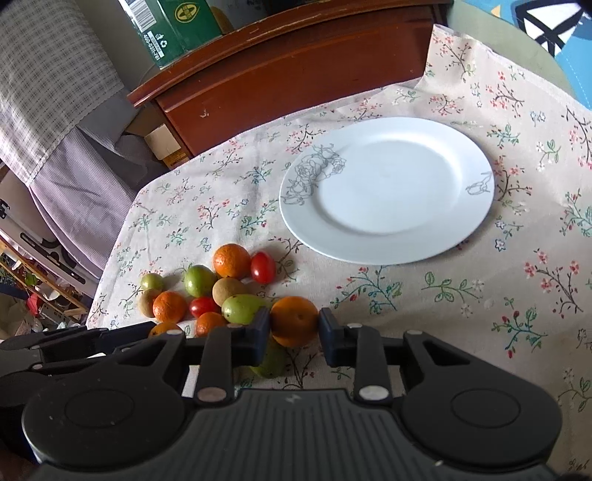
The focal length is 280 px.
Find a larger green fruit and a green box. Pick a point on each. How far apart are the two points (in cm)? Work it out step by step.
Larger green fruit: pixel (200, 279), depth ≈ 22.9 cm
Green box: pixel (171, 27), depth ≈ 25.0 cm
Gap across the image ≈ 33.0 cm
Depth gap = 25.0 - 22.9 = 2.1 cm
Straight-line distance = sqrt(gap across the image^2 + depth gap^2) = sqrt(33.0^2 + 2.1^2) = 33.1 cm
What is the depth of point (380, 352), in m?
0.077
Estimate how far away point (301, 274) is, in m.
0.221
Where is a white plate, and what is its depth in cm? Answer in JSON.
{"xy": [395, 189], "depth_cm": 23.3}
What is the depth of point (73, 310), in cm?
76.2
